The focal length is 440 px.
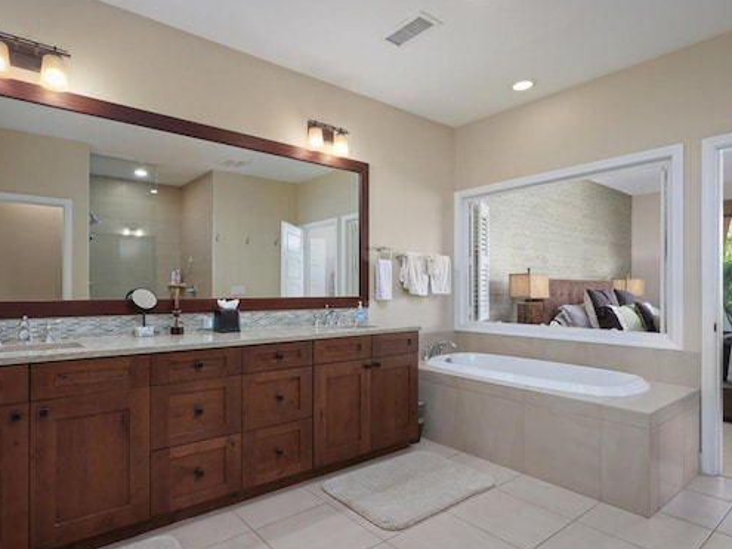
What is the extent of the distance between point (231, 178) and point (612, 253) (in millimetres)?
4900

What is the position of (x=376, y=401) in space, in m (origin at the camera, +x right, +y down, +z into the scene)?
(0.06, 0.86, 2.96)

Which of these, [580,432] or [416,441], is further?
[416,441]

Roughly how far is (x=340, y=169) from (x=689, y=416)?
2.84 meters

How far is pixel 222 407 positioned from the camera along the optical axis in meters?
2.19

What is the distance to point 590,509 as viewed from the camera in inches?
96.4

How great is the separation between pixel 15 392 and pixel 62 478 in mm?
414

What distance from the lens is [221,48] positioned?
9.39 ft

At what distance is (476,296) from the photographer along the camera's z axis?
446 centimetres

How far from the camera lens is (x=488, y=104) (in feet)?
13.1

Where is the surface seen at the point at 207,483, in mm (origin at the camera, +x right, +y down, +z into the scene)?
(-806, 1060, 2131)

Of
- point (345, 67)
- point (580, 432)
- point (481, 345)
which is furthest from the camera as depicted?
point (481, 345)

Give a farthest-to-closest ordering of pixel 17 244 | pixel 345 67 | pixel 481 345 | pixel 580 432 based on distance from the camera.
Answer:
pixel 481 345, pixel 345 67, pixel 580 432, pixel 17 244

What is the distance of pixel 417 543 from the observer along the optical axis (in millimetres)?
2028

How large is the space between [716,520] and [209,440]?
8.59ft

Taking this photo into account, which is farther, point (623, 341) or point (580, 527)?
point (623, 341)

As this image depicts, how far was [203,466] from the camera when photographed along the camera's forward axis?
2119 millimetres

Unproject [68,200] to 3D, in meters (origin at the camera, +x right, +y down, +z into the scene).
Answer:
(-1.59, -0.40, 2.22)

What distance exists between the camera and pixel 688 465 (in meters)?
2.88

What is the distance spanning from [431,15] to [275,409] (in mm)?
2462

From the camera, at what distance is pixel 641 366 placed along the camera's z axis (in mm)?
3322

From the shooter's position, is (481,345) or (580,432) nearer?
(580,432)

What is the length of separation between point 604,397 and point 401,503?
136cm
